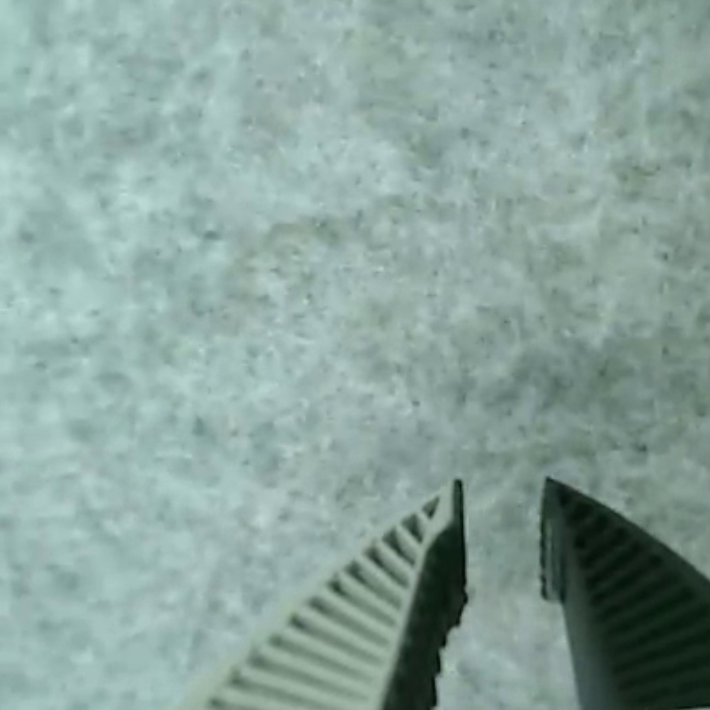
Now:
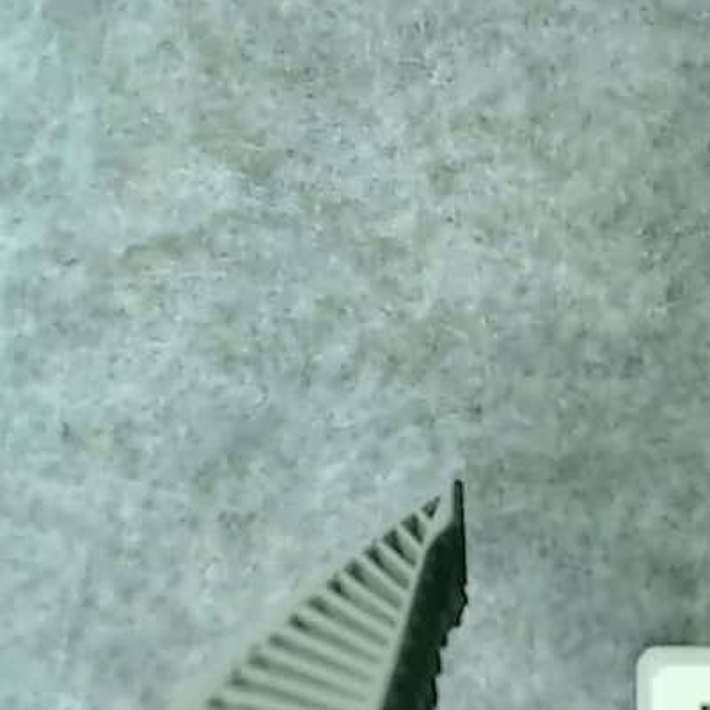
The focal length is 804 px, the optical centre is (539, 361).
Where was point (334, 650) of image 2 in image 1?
on the gripper
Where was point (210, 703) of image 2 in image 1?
on the gripper
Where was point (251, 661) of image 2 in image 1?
on the gripper
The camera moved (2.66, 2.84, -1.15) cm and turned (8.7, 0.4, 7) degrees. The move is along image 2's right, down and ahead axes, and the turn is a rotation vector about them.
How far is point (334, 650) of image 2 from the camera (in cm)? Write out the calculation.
In image 1: it moves with the camera, so can't triangulate
Depth ≈ 9.0 cm
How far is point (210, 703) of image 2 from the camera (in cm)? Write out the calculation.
In image 1: it moves with the camera, so can't triangulate
Depth ≈ 8.3 cm
